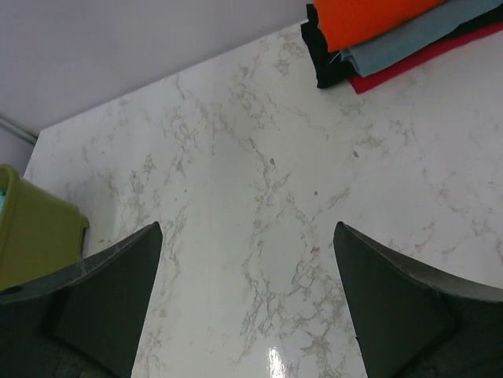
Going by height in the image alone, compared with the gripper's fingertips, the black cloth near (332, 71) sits higher.
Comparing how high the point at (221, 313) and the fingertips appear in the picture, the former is lower.
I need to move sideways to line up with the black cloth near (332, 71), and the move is 13.7 cm right.
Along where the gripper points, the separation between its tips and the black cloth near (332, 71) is 37.8 cm.
